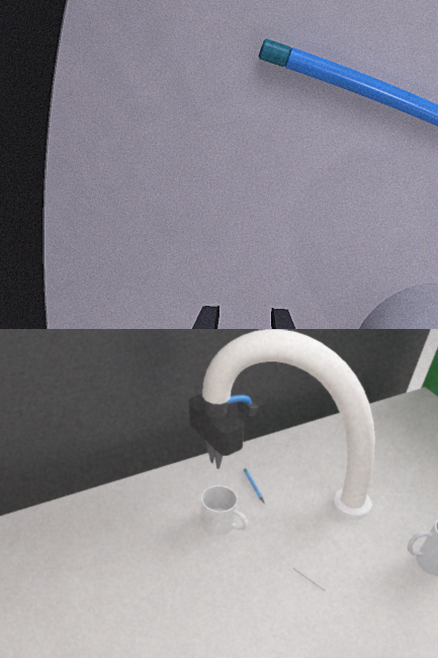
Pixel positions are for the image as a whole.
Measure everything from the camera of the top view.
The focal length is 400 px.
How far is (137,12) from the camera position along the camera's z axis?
177 millimetres

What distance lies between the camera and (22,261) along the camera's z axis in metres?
0.32

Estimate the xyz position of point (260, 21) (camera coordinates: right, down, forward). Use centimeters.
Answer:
(1.8, -6.5, 17.4)

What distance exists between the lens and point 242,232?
0.19 m

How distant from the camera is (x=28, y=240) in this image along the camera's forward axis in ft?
1.06

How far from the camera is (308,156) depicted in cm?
18.4

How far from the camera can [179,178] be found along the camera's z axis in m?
0.19

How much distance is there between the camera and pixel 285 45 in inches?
6.60

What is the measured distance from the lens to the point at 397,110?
0.17 m

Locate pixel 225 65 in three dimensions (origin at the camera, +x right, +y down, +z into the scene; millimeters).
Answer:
(2, -45, 179)

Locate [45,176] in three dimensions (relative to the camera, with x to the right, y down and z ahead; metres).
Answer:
(-0.090, 0.006, 0.197)

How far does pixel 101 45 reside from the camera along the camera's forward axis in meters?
0.18
